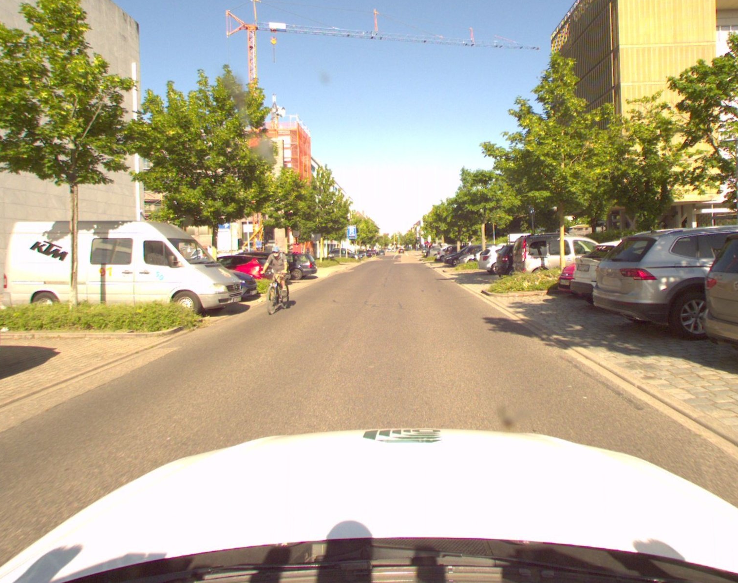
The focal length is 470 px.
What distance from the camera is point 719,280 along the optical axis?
5259 millimetres

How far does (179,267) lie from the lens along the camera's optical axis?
1168 cm

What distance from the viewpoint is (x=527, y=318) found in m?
9.59

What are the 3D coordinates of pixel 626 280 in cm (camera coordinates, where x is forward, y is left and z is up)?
(708, -399, 18)

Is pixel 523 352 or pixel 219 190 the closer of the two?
pixel 523 352

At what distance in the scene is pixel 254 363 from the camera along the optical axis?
6651mm

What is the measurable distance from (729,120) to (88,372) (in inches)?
817

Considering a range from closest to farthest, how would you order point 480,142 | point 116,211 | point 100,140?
point 100,140, point 480,142, point 116,211

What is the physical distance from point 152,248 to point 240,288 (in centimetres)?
247

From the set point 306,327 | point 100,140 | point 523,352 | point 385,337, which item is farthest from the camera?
point 100,140

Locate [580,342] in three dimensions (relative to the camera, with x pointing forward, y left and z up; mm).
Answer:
(7045, -3199, -745)

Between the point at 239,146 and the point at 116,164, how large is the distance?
6.29m

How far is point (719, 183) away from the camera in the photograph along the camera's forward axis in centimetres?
1799

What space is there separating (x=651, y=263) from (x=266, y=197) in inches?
584

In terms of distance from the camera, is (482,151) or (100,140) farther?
(482,151)

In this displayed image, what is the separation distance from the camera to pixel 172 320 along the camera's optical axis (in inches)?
400

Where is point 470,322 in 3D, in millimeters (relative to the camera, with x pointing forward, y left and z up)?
(9230, -2006, -580)

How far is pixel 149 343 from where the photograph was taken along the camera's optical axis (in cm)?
885

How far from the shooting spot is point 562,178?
42.7 feet

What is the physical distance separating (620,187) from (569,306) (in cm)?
1968

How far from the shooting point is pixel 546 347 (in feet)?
22.8

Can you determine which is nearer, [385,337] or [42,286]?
[385,337]

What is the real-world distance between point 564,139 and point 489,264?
1102 centimetres
